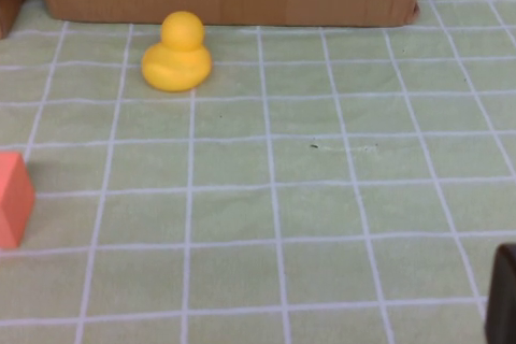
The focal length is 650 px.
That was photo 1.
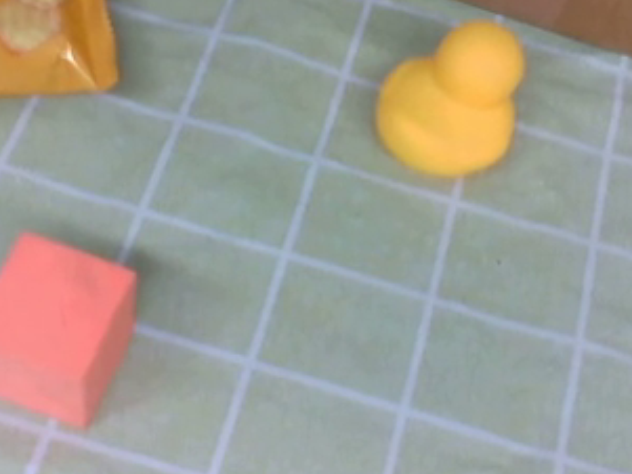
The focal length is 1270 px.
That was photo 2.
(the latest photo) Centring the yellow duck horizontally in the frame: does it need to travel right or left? left
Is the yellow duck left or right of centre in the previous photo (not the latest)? left
